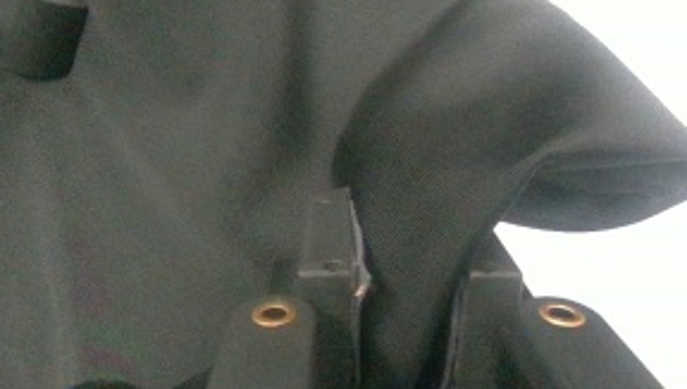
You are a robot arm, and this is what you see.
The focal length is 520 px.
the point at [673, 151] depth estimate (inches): 4
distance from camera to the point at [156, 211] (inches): 6
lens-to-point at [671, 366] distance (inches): 7
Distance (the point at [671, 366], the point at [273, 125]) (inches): 7
